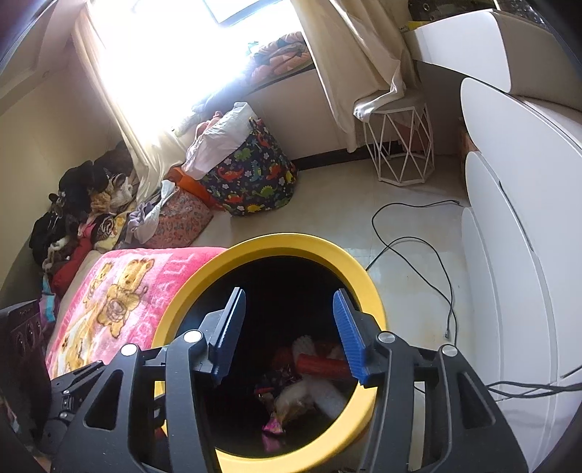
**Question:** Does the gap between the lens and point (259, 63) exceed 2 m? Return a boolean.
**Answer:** False

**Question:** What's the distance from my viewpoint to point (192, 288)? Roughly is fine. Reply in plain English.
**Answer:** That's 0.3 m.

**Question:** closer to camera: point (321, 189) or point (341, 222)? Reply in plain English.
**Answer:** Point (341, 222) is closer.

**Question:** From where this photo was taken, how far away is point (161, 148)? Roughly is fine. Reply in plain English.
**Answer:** Point (161, 148) sits about 1.5 m away.

